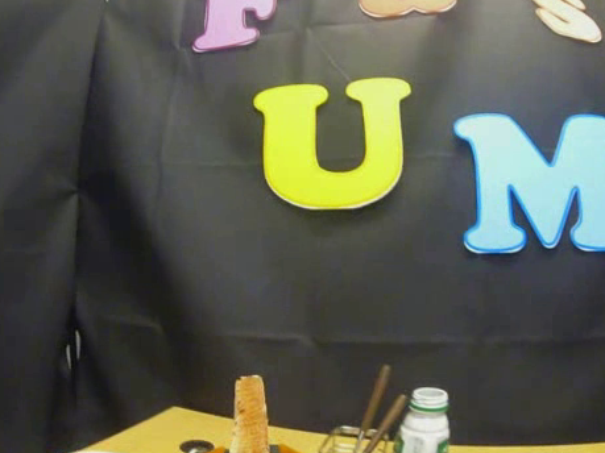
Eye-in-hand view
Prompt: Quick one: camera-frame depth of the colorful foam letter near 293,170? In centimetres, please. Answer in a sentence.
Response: Measured from the camera, the colorful foam letter near 293,170 is 84.5 centimetres away.

